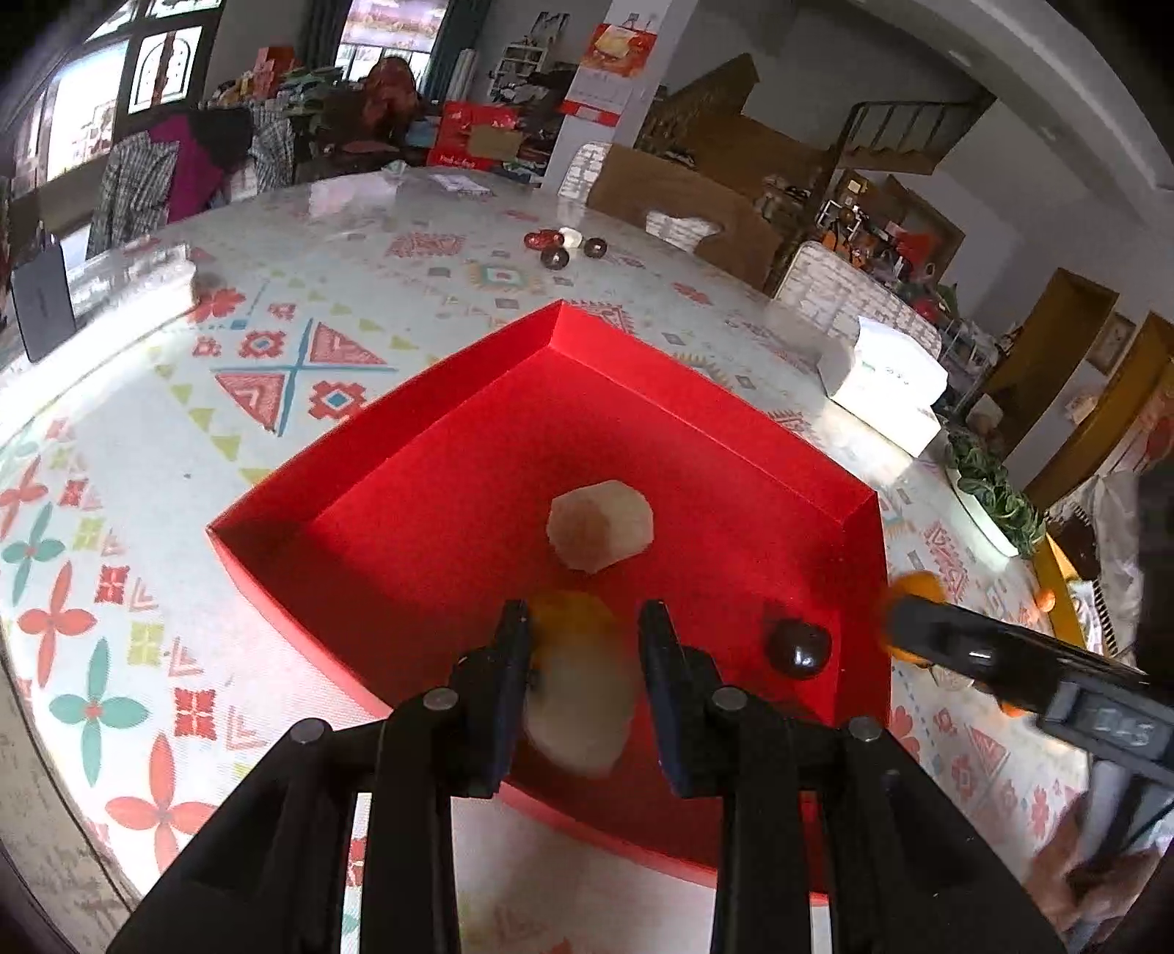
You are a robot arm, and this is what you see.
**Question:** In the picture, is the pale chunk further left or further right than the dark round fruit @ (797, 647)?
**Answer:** left

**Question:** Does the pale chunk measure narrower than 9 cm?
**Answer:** yes

